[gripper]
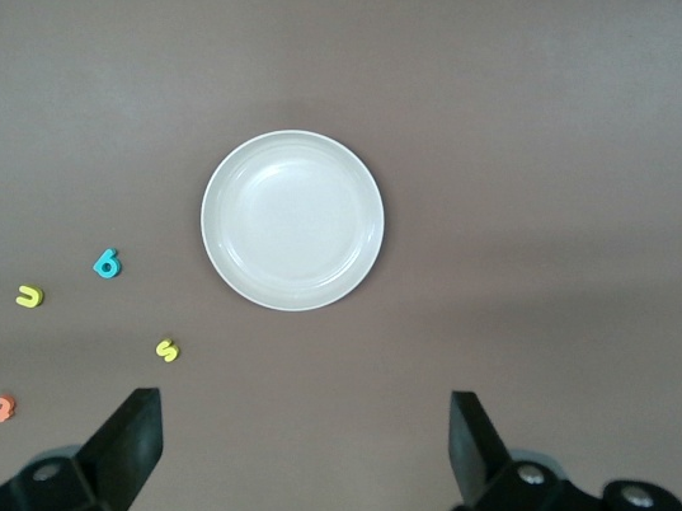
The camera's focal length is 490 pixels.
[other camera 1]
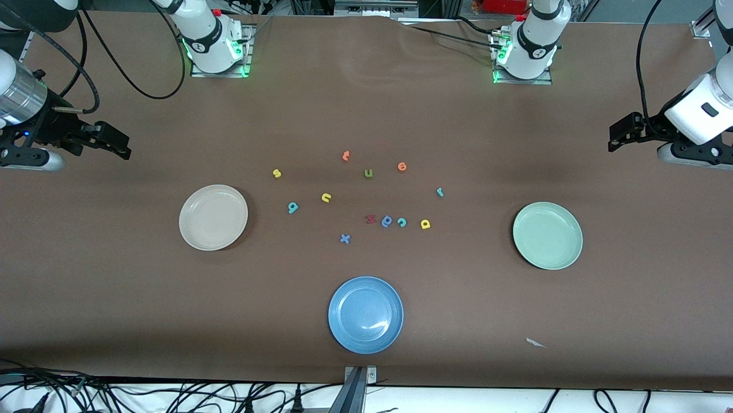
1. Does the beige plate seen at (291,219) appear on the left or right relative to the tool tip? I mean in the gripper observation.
left
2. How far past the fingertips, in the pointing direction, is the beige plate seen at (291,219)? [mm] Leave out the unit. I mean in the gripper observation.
394
